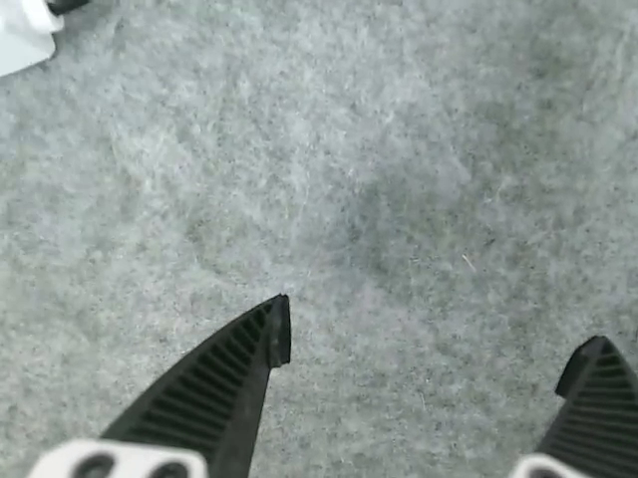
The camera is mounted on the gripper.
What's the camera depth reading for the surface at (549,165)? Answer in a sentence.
The camera is separated from the surface at (549,165) by 159 millimeters.
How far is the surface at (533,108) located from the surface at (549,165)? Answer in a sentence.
In the real scene, the surface at (533,108) and the surface at (549,165) are separated by 21 millimeters, point to point.
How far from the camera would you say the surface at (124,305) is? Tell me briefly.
The depth at the surface at (124,305) is 156 millimeters.
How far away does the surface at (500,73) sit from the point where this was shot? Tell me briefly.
The surface at (500,73) is at a depth of 153 millimeters.
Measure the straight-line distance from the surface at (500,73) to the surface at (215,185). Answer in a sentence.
The surface at (500,73) and the surface at (215,185) sit about 104 millimeters from each other.
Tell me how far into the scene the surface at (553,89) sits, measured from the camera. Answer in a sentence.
The surface at (553,89) appears at a camera distance of 155 millimeters.
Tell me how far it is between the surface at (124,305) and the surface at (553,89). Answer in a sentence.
Measured in 3D, the distance from the surface at (124,305) to the surface at (553,89) is 166 millimeters.
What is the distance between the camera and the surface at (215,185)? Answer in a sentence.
The range from the camera to the surface at (215,185) is 151 millimeters.
